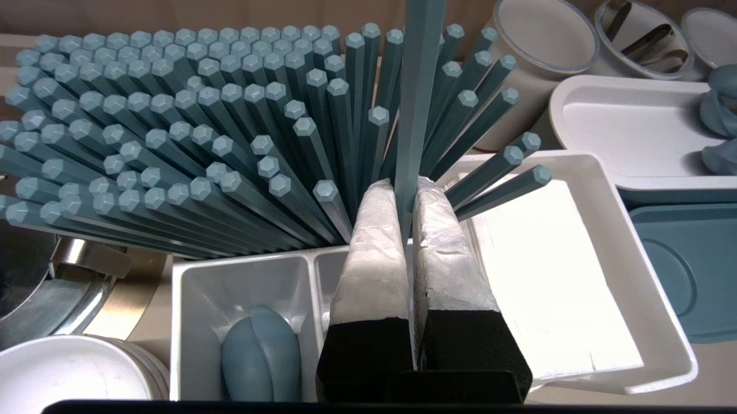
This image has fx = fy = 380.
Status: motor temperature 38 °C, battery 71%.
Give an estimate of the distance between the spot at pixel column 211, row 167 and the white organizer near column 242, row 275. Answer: 4.0 inches
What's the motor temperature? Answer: The motor temperature is 38 °C.
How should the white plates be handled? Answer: Gently, by the rim.
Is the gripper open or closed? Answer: The gripper is nearly closed, with its fingers around a stick.
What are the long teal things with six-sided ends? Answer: They are hexagonal sticks or rods.
